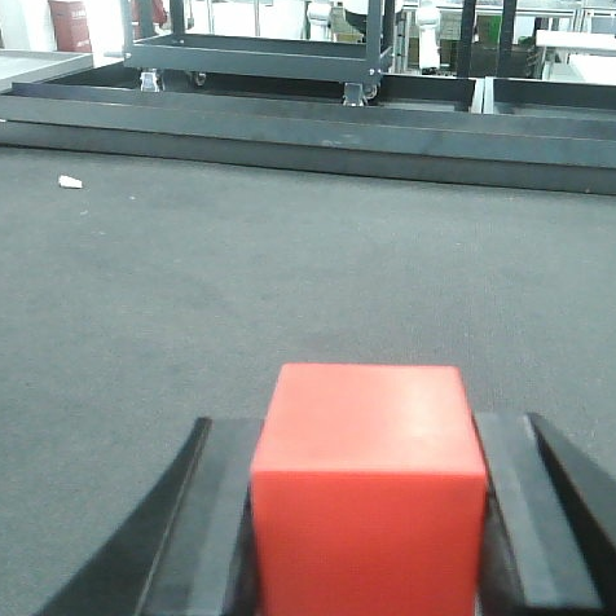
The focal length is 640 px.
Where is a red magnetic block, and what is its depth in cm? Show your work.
Position in the image: (369, 470)
Edge pixels: (251, 489), (484, 489)
Span in pixels = 484 - 251 = 233 px
True span ≈ 3.2 cm
Depth = focal length × true span / span in pixels = 640 × 3.2 / 233 = 8.8 cm
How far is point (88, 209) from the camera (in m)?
0.807
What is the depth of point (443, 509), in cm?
9.0
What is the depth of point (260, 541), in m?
0.092
